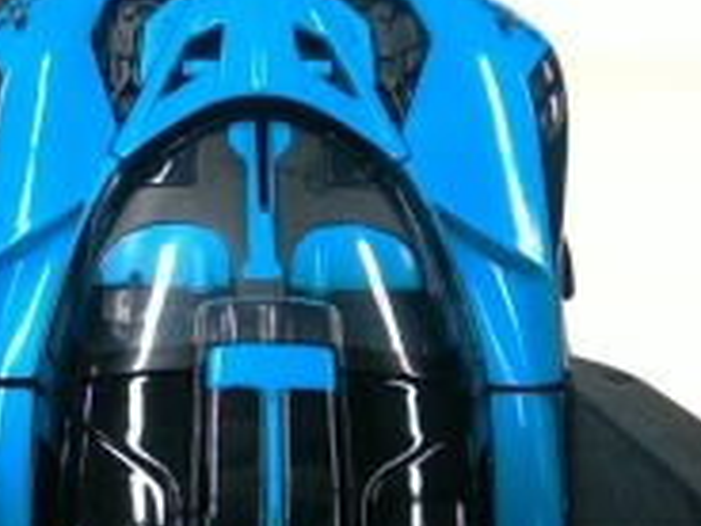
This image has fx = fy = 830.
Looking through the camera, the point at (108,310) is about 7.7 centimeters away.
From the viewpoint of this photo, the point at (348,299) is 8.2 centimeters away.
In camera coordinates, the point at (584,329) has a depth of 37.2 centimeters.
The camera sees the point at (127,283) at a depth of 7.8 centimeters.
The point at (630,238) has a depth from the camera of 39.5 centimeters.
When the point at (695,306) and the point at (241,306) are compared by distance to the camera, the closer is the point at (241,306).
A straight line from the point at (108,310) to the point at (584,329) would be 31.8 centimeters long.
